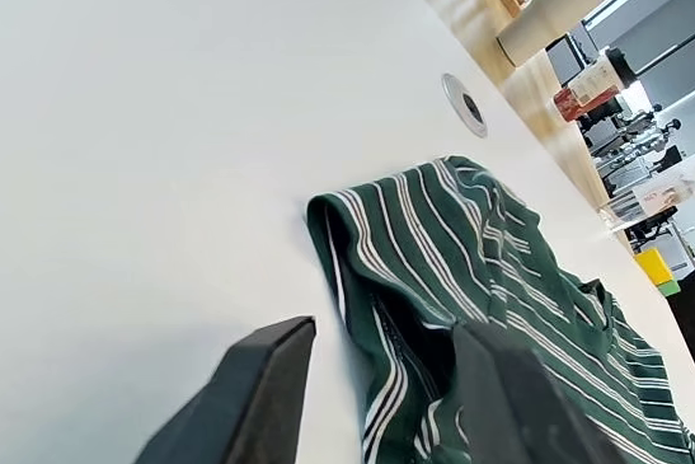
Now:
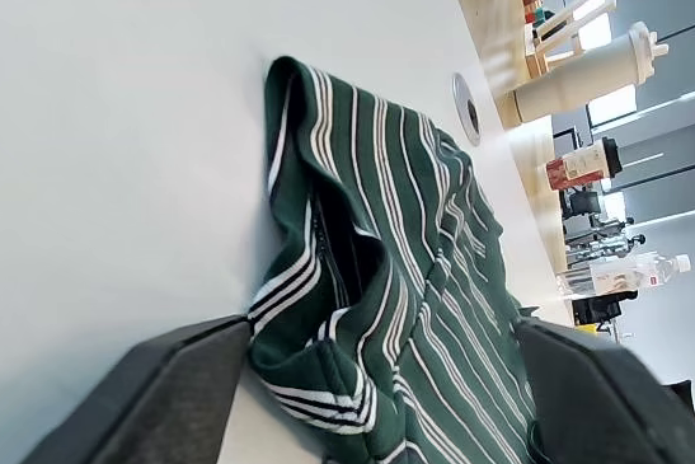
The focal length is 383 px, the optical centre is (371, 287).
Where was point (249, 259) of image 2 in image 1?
[347, 387]
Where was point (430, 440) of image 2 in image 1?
hidden
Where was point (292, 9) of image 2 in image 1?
[299, 133]
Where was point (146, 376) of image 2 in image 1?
on the gripper
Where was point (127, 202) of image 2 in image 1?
hidden
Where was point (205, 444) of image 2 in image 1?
on the gripper
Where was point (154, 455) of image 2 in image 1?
on the gripper
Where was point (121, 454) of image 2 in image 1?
on the gripper
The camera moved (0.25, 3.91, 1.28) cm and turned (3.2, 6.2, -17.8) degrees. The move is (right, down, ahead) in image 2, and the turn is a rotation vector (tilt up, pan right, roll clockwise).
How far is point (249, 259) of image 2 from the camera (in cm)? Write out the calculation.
Same point in image 1: (347, 387)
Lens distortion: small
Corrected for the turn = (347, 387) rotated by (-3.2, -6.2, 17.8) degrees = (271, 393)
Shift in y = 393 - 259 = 134 px
Pixels from centre = 393 - 287 = 106 px
Depth = (focal length · move down - pixels from centre · move ahead) / shift = (383 · 3.91 - 106 · 1.28) / 134 = (1497.53 - 135.68) / 134 = 1361.85 / 134 = 10.2 cm
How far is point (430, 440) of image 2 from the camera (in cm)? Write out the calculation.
Same point in image 1: hidden, so can't triangulate
Depth by eye ≈ 16.2 cm
